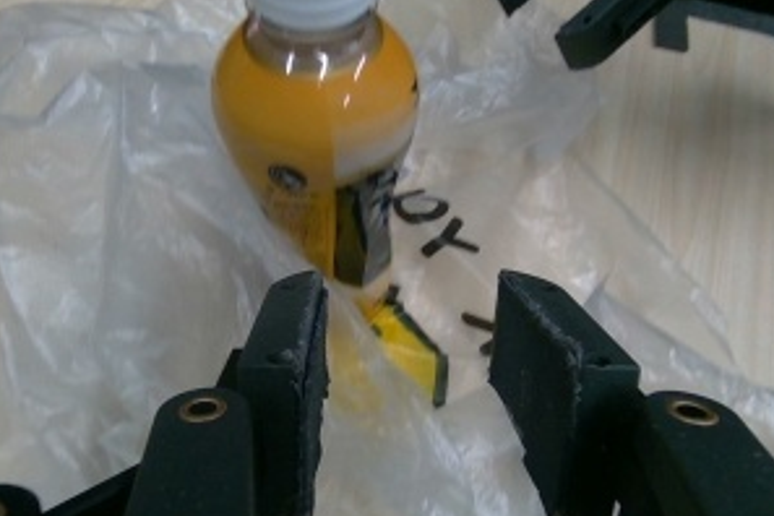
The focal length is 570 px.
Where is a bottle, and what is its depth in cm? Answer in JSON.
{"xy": [314, 76], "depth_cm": 13.8}
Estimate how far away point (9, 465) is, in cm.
22.3
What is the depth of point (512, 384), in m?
0.096
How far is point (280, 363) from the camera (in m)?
0.075
